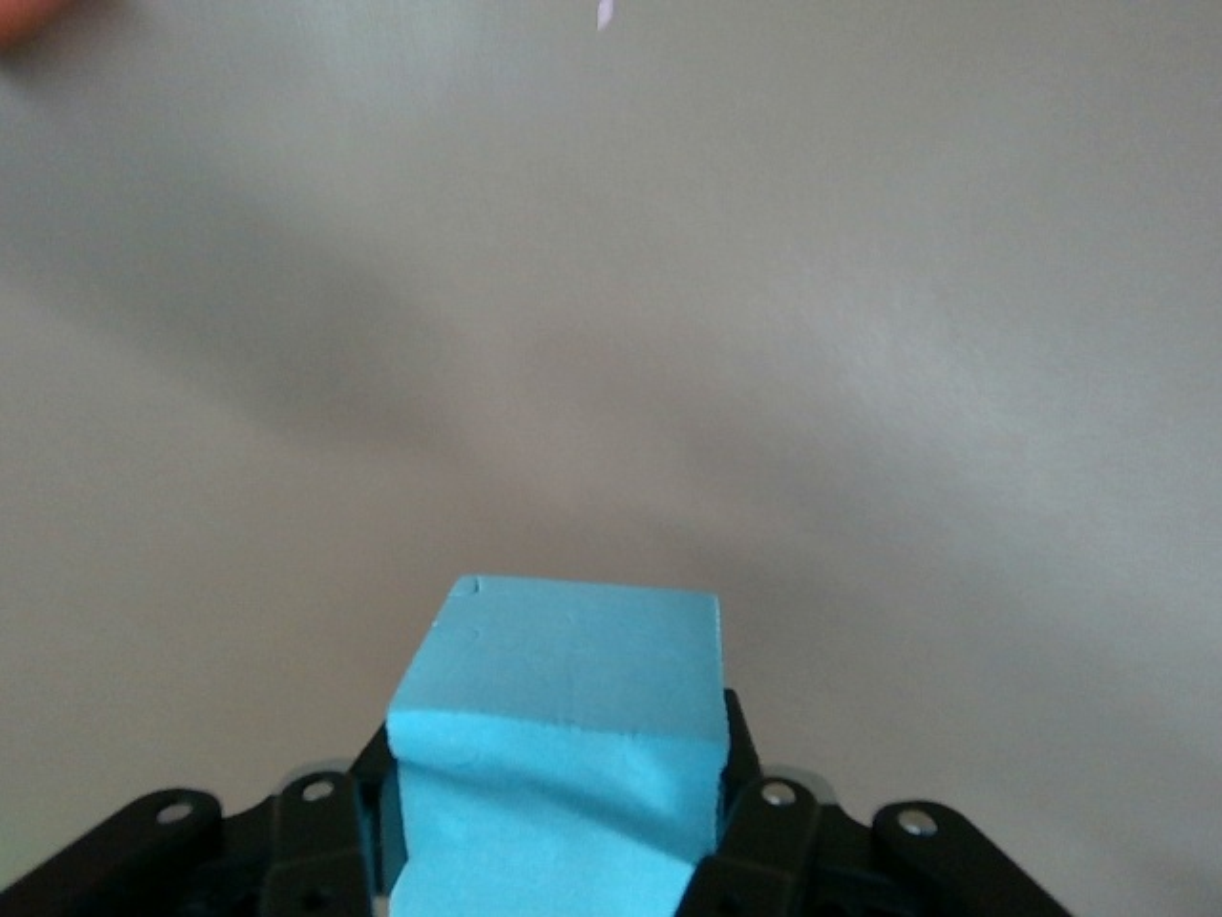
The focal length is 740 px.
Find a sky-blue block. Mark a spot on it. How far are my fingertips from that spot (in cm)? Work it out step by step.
Where the fingertips would meet: pixel (570, 746), depth ≈ 16.4 cm
Sky-blue block: pixel (558, 730), depth ≈ 12.7 cm
Ahead = object depth - fingertip depth = 12.7 - 16.4 = -3.7 cm
Right of the fingertips ≈ 0.0 cm
Down from the fingertips ≈ -1.7 cm
Distance = √(ahead² + right² + down²) = √((-3.7)² + 0.0² + (-1.7)²) = 4.1 cm
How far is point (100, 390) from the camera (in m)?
0.336
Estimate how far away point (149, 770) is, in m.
0.408
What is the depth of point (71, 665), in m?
0.383
